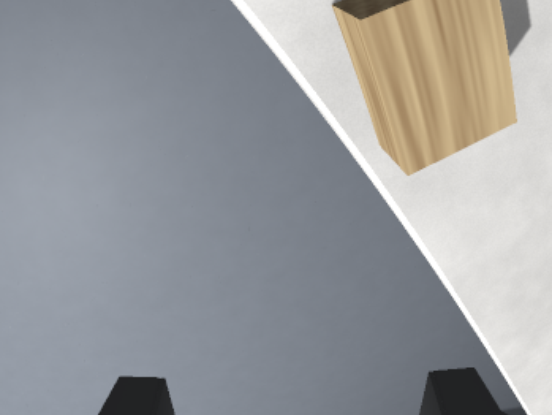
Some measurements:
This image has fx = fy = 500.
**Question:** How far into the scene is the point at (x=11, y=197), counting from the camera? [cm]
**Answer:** 112.4 cm

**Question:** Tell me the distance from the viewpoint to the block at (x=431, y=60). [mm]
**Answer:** 134 mm

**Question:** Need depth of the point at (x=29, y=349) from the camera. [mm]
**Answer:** 1401 mm

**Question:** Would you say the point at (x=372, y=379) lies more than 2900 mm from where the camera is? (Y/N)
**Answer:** N

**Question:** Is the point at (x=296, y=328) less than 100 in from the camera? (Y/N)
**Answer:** Y

